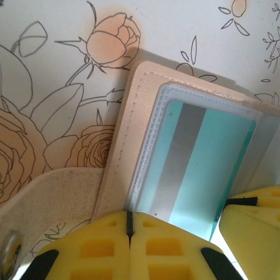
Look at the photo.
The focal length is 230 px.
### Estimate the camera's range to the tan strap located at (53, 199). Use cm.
Approximately 7.8 cm.

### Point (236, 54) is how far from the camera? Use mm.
It's 103 mm away.

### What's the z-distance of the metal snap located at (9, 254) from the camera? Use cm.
Approximately 7.3 cm.

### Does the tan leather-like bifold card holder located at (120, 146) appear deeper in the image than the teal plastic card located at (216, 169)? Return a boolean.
false

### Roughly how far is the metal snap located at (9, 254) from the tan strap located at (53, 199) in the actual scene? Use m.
0.023 m or so.

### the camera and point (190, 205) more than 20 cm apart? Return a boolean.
false

